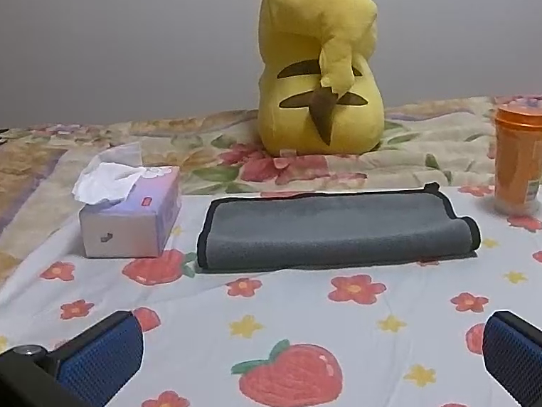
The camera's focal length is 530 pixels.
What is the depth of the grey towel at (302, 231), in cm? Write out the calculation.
Physical size ≈ 28.9 cm
Opposite edges: (197, 238), (473, 220)
Size in pixels = √((473 − 197)² + (238 − 220)²) = 277 px
Distance = focal length × physical size / size in pixels = 530 × 28.9 / 277 = 55.3 cm
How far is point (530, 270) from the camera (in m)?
0.507
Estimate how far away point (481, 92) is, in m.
1.964
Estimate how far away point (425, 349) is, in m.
0.397
